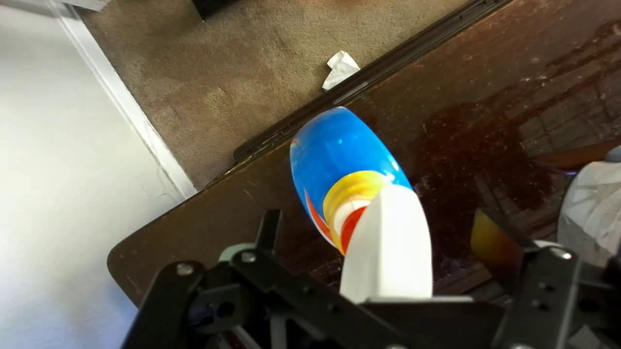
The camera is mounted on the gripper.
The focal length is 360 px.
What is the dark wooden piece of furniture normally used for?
It is normally used as a surface to put things on.
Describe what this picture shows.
A black gripper is at a blue and white bottle with red and yellow markings above a dark, wet-looking wooden table, with brown carpet and a pale surface beyond.
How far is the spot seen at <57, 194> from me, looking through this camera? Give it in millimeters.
720
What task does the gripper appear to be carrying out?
Handling a bottle over a table
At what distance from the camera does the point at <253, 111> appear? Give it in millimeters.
1153
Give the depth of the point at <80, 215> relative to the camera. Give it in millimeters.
746
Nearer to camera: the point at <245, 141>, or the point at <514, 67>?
point at <514, 67>
